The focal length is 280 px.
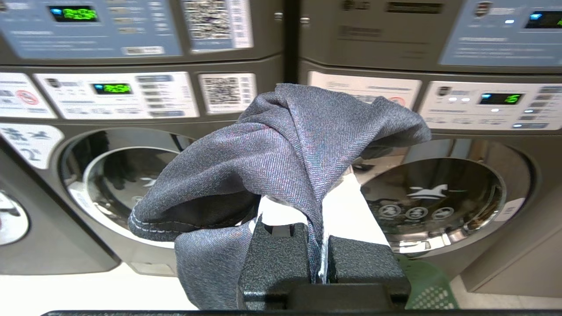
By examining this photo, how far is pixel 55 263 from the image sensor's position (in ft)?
3.708

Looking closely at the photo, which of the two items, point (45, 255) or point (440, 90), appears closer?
point (440, 90)

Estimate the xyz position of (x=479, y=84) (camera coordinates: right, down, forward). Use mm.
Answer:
(336, -126, 488)

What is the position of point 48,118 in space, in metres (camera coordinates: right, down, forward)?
(-0.489, -0.081, 0.591)

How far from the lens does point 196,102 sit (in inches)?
22.35

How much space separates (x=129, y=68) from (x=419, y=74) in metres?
0.503

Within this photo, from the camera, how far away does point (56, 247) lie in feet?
3.436

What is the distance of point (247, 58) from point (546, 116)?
566 millimetres

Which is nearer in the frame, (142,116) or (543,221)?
(142,116)

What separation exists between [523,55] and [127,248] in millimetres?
1195

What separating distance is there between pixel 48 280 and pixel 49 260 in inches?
7.43

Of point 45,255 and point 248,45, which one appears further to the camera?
point 45,255

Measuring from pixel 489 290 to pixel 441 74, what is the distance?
1070 mm

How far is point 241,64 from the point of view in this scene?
20.30 inches

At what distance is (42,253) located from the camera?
1067 mm

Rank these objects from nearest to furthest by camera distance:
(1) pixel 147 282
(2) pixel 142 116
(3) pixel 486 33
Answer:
(3) pixel 486 33 → (2) pixel 142 116 → (1) pixel 147 282

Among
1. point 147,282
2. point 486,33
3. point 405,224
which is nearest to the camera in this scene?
point 486,33

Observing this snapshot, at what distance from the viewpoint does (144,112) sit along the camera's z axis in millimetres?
579

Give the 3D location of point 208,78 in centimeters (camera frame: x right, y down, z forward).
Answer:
(-13.9, -14.8, 53.4)

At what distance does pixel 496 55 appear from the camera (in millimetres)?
451

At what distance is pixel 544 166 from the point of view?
65.5 cm

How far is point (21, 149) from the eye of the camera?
670 millimetres

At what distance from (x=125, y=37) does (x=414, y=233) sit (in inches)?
34.44
